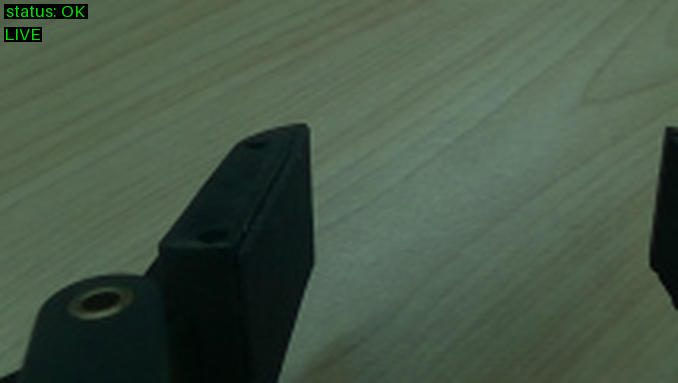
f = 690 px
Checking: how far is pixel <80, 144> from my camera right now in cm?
14.7 cm
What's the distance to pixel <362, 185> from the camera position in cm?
13.8 cm
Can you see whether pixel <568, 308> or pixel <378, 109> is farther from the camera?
Pixel <378, 109>
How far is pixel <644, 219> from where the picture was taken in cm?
13.1 cm
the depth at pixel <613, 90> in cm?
14.9 cm
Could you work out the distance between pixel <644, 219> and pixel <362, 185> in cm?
5.6 cm
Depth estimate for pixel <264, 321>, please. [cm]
7.8 cm
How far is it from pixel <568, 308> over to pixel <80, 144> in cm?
10.2 cm
